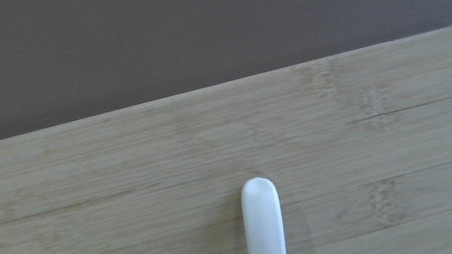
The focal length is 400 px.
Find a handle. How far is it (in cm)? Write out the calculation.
Location: (262, 218)
Edges: (248, 251), (285, 245)
Size in the image = sqrt((285 - 248)^2 + (251 - 245)^2) = 37 px
Physical size: about 1.6 cm
Depth = focal length * physical size / size in the image = 400 * 1.6 / 37 = 17.3 cm
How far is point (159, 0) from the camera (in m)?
0.20
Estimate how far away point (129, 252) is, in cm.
18.7
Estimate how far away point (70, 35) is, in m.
0.20
